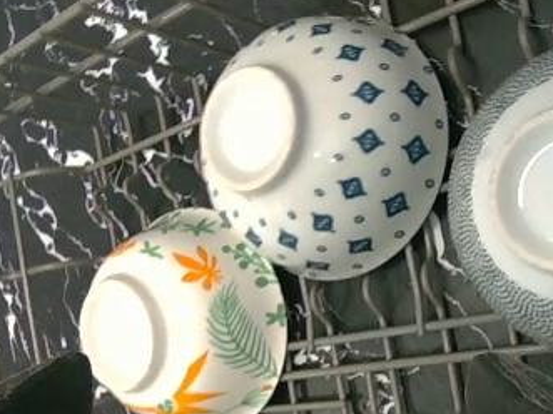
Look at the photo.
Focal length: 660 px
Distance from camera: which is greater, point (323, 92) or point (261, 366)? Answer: point (261, 366)
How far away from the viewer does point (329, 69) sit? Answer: 25.2 centimeters
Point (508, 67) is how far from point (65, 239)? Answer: 30.5 centimeters
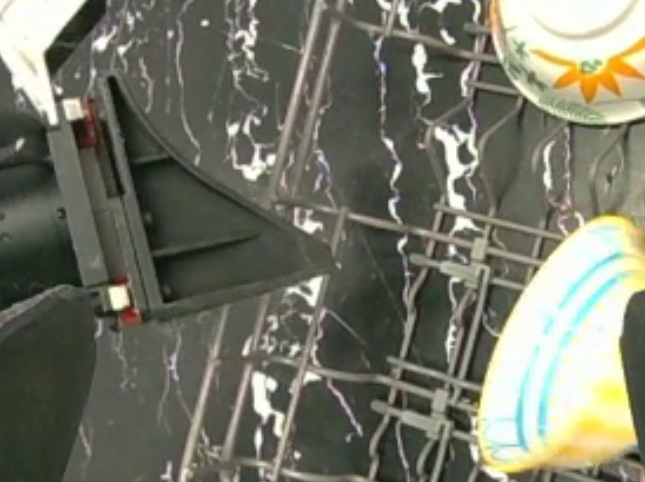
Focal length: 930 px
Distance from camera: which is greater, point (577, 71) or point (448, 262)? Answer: point (448, 262)
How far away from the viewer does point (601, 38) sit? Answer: 41.5 centimeters
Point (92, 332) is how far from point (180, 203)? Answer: 23.9 centimeters
